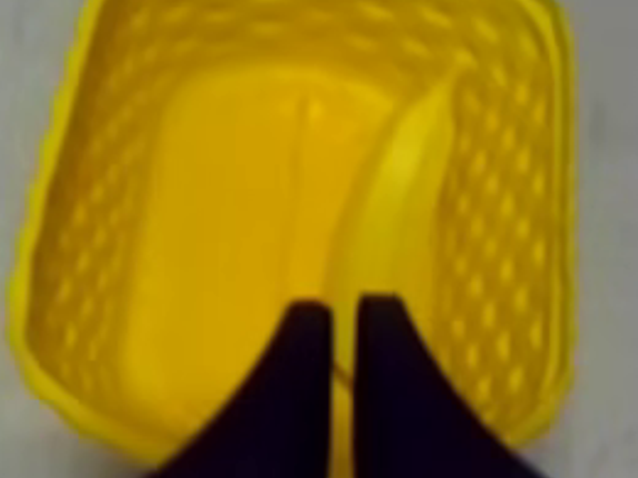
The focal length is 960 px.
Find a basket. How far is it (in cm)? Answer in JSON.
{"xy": [175, 60], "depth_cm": 41.0}
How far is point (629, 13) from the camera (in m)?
0.497
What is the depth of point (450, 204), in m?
0.417
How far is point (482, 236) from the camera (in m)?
0.383
